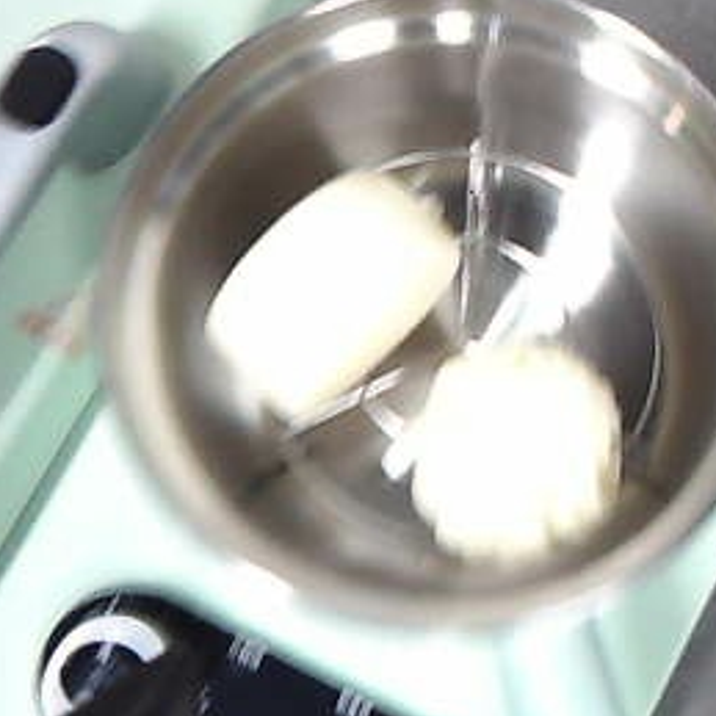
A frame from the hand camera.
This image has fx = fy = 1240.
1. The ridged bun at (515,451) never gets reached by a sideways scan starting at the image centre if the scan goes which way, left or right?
left
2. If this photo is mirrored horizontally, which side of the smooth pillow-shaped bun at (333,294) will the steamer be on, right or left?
left
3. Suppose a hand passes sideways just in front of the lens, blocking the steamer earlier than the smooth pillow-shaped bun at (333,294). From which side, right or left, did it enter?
right
